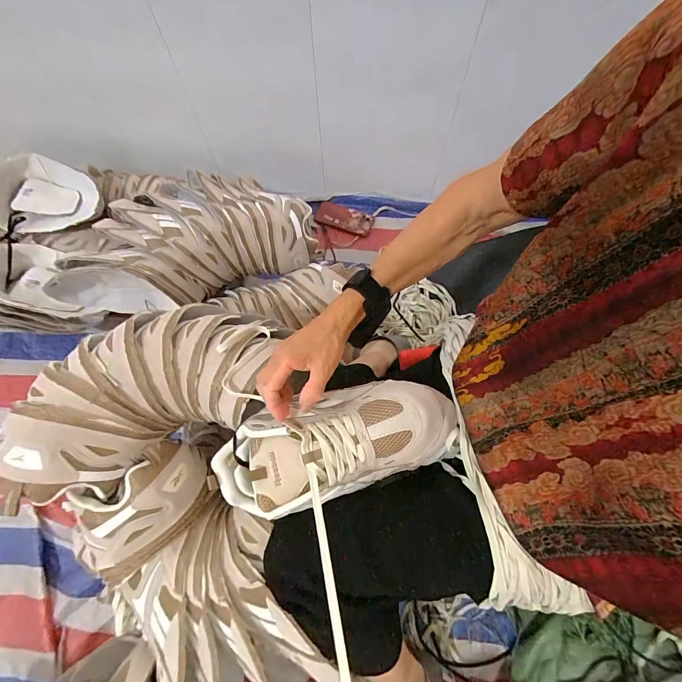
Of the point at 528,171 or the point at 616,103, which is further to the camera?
the point at 528,171

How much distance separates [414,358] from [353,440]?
24.4 cm

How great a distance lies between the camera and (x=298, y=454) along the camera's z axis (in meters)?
0.34

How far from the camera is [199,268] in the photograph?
58.8 cm

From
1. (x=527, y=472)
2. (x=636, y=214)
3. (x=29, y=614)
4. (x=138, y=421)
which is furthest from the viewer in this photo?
(x=29, y=614)

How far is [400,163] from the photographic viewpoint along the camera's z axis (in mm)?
847

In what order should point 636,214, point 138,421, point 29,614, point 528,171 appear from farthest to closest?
point 29,614 > point 138,421 > point 528,171 > point 636,214

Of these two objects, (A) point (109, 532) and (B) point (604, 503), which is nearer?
(B) point (604, 503)

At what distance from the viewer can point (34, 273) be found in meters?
0.69

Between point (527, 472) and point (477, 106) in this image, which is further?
point (477, 106)

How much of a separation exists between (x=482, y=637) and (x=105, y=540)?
1.986ft

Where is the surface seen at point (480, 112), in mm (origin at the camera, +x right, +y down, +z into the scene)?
(306, -501, 713)

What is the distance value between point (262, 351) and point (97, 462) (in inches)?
8.24

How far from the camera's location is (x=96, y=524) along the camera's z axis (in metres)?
0.36

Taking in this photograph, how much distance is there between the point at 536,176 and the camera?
252 millimetres

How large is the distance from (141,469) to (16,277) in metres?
0.64

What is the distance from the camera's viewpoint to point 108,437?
1.167 ft

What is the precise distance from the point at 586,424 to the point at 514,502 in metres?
0.14

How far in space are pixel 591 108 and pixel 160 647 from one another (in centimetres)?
65.1

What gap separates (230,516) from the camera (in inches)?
16.74

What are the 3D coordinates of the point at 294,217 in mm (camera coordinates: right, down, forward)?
(-83, -219, 575)

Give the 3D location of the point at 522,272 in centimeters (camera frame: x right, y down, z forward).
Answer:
(15.5, -5.8, 27.7)

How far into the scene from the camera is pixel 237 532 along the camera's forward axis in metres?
0.41
